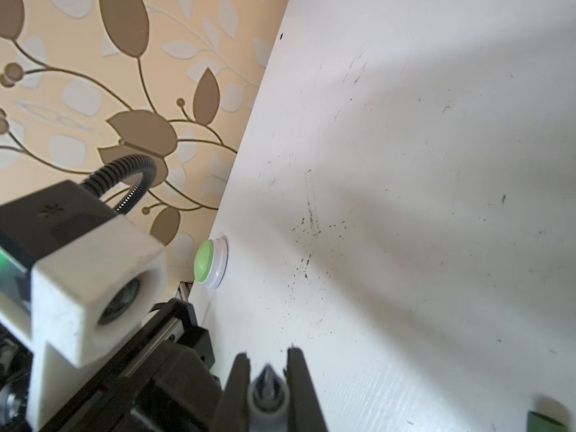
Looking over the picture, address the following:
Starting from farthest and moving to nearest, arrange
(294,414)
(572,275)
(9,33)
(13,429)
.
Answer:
(9,33) → (572,275) → (13,429) → (294,414)

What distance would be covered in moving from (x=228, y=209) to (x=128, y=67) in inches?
12.88

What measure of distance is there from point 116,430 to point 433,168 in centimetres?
23.7

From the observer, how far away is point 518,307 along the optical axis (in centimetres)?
16.8

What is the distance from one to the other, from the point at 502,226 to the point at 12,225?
230 millimetres

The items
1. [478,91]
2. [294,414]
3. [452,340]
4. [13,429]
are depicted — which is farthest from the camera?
[478,91]

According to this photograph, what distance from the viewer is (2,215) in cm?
7.7

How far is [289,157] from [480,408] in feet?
1.042

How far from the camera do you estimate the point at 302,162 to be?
0.384 meters

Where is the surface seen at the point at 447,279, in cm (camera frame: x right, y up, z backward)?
(10.3, -3.8, -20.1)

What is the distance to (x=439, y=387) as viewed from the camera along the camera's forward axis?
189mm

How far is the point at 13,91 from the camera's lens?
0.462 meters

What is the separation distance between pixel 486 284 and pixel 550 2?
17.1cm

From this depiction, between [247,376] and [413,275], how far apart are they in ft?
0.557

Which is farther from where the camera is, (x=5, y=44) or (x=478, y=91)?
(x=5, y=44)

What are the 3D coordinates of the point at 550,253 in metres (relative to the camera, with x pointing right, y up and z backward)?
(0.135, -0.018, -0.162)

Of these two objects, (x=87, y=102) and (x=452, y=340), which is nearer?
(x=452, y=340)

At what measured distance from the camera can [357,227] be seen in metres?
0.275

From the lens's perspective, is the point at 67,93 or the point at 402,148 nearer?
the point at 402,148

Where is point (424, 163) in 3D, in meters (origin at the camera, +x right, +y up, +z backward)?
(0.106, 0.039, -0.234)

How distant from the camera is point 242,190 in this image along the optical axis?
0.528m

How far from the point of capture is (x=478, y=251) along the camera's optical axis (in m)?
0.190

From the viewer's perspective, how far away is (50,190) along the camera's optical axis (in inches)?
3.49
